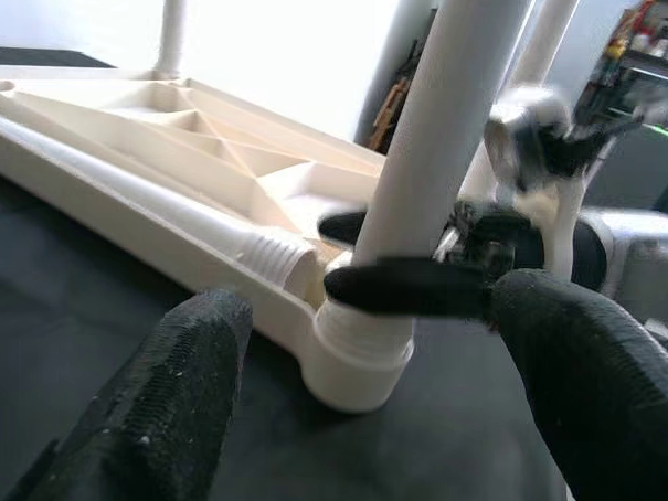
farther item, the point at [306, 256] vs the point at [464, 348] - the point at [464, 348]
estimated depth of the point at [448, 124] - 17.2 cm
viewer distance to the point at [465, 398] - 26.9 cm
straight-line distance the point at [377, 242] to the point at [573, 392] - 13.7 cm
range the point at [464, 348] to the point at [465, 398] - 5.0 cm
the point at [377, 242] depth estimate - 20.3 cm
